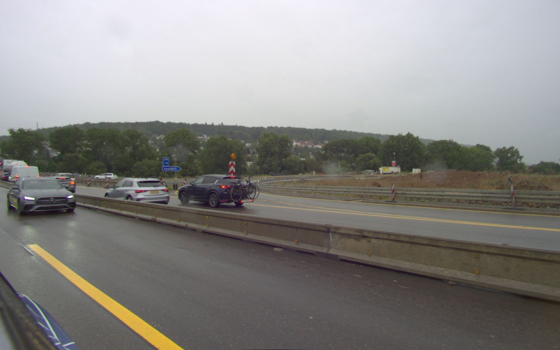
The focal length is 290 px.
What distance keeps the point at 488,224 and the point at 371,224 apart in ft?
11.8

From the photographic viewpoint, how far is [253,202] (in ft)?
44.3

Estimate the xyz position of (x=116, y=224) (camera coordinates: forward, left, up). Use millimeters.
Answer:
(9504, 5212, -1605)

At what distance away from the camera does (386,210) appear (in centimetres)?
1341

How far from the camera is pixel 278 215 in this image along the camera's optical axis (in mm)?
11413

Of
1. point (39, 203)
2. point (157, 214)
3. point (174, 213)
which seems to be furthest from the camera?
point (39, 203)

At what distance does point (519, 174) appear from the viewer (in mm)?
17870

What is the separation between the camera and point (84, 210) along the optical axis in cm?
1356

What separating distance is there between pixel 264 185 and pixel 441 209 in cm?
879

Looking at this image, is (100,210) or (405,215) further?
(100,210)

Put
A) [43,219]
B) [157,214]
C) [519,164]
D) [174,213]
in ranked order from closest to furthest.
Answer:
1. [174,213]
2. [157,214]
3. [43,219]
4. [519,164]

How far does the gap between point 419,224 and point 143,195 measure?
10.7m

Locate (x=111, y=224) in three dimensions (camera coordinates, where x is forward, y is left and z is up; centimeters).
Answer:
(934, 526, -158)

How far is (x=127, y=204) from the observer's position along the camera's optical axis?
36.6 feet

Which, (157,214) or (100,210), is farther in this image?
(100,210)

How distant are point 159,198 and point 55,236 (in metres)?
5.24

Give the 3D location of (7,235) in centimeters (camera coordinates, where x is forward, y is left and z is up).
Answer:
(781, 720, -161)

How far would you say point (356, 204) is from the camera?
16.8m

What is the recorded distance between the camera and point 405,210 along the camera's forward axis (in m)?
13.3

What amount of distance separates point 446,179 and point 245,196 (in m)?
68.8

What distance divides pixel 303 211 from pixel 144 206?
659 centimetres

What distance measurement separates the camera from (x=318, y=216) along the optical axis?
1125 cm
